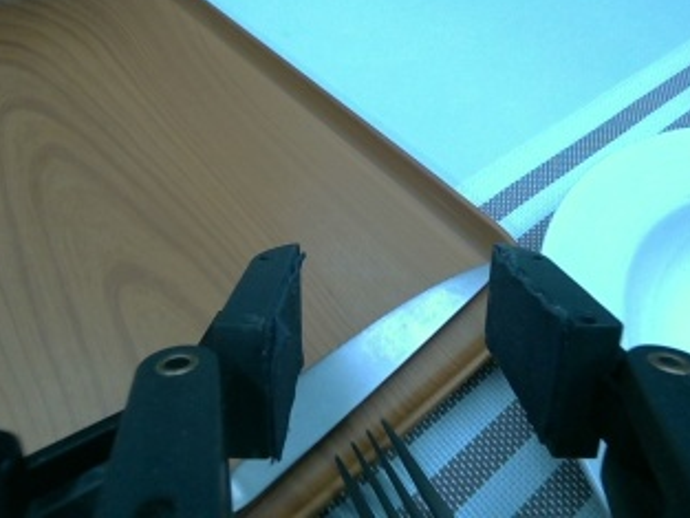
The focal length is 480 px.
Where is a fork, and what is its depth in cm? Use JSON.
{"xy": [406, 459], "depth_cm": 14.0}
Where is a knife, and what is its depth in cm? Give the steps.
Position in the image: (345, 375)
Endpoints: (330, 354), (367, 394)
Apparent span = sqrt((367 - 330)**2 + (394 - 354)**2) = 54 px
True span ~ 1.8 cm
Distance from the camera = focal length * true span / apparent span = 480 * 1.8 / 54 = 16.0 cm
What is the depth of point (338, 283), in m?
0.18
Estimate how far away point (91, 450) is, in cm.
6.5
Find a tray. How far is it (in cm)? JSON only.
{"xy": [122, 150], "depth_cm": 22.6}
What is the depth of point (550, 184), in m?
0.22
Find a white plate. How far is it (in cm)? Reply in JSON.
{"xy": [686, 234], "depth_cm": 17.8}
